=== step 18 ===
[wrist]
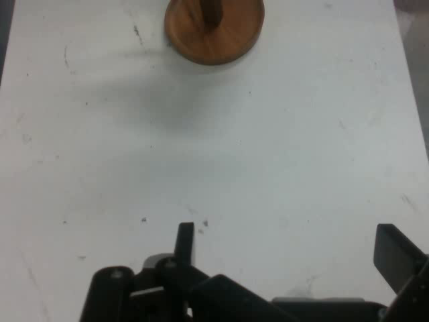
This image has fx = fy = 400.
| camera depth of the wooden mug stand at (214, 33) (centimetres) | 59.6 |
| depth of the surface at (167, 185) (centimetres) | 54.0 |
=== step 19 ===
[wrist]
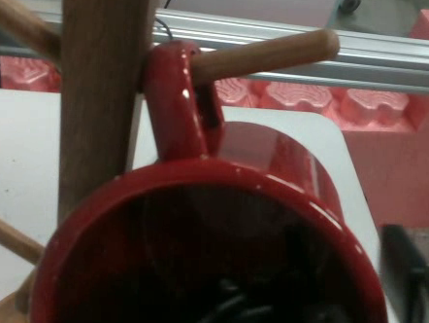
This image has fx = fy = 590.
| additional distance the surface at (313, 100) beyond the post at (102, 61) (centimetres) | 83.0 |
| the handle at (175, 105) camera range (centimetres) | 16.5 |
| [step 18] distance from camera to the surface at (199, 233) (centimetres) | 51.0 |
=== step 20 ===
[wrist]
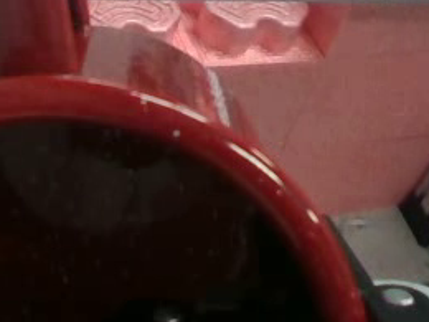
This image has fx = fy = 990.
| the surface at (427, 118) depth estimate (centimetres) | 128.2 |
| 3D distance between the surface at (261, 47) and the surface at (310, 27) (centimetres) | 6.4 |
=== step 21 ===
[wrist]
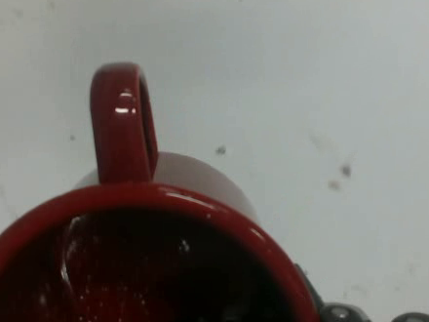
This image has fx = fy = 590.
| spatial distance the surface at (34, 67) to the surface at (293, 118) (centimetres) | 19.0 |
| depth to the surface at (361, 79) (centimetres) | 38.6 |
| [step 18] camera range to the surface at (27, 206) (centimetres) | 55.9 |
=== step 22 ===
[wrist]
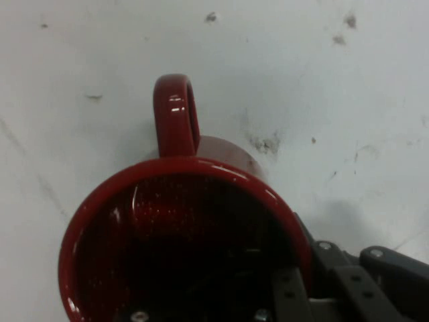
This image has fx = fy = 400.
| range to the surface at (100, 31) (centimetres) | 25.9 |
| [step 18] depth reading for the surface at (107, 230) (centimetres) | 53.0 |
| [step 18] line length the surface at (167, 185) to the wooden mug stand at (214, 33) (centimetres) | 23.5 |
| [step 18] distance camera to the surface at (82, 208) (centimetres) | 54.6 |
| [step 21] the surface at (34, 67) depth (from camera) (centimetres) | 42.7 |
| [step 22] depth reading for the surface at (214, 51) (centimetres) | 25.1 |
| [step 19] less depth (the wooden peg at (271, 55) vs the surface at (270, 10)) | wooden peg at (271, 55) |
